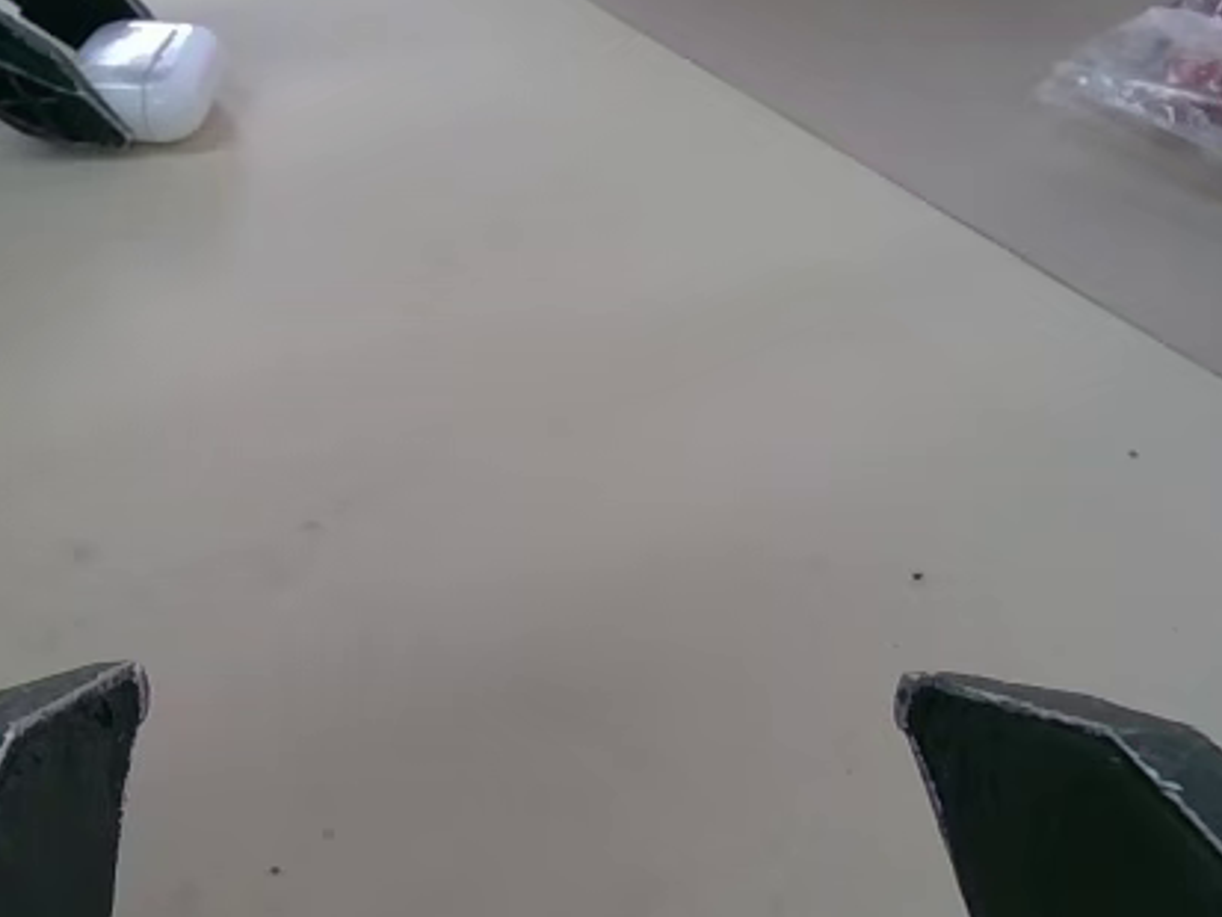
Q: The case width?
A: Approximately 36 mm.
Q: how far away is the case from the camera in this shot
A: Approximately 335 mm.
